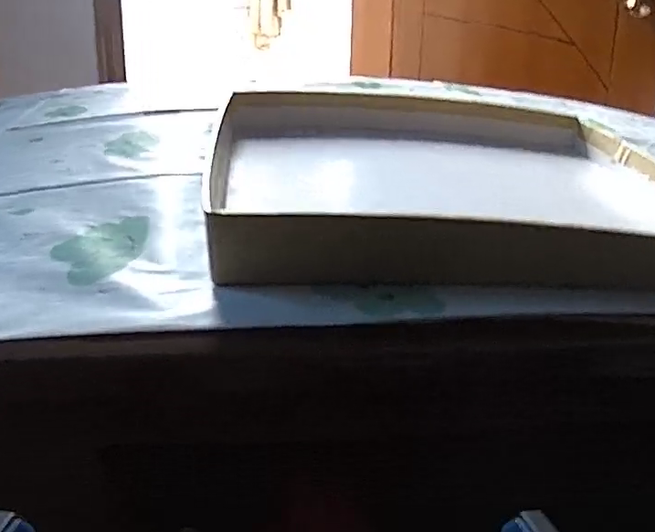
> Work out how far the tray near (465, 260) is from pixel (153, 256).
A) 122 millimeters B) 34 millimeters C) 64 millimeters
A
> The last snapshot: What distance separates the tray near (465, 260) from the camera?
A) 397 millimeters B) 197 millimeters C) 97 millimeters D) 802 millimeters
B
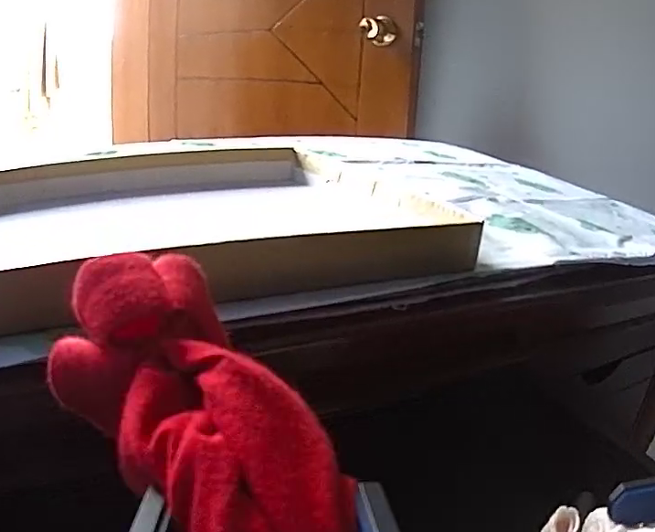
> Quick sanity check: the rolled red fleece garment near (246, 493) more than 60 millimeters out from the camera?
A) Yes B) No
A
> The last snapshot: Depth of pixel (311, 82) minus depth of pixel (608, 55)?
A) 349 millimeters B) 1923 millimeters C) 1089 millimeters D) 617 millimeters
A
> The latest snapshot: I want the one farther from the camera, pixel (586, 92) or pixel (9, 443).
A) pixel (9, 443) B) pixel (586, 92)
B
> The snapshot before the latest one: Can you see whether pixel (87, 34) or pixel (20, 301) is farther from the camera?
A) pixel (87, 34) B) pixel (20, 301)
A
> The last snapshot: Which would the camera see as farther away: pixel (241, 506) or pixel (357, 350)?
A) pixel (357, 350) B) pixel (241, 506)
A
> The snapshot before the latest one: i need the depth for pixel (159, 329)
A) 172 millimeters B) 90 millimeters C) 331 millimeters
A
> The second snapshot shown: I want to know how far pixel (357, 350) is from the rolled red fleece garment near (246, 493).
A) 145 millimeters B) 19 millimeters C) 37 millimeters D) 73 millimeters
A
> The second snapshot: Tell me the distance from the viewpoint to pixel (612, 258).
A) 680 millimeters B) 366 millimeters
B
